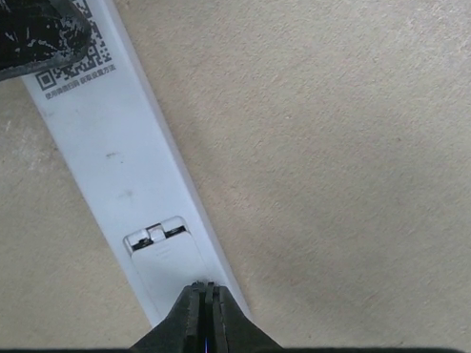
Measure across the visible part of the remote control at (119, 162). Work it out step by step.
True span ≈ 3.7 cm
Edges: (75, 182), (173, 139)
Apparent span = √((173 − 75)² + (182 − 139)²) = 107 px
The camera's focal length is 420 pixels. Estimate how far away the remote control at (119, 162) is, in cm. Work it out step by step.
Depth = focal length × true span / apparent span = 420 × 3.7 / 107 = 14.5 cm
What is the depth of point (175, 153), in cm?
14.8
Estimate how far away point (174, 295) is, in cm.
15.5
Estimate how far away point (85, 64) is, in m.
0.130
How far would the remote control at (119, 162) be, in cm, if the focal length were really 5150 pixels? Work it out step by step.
Depth = focal length × true span / apparent span = 5150 × 3.7 / 107 = 178.1 cm
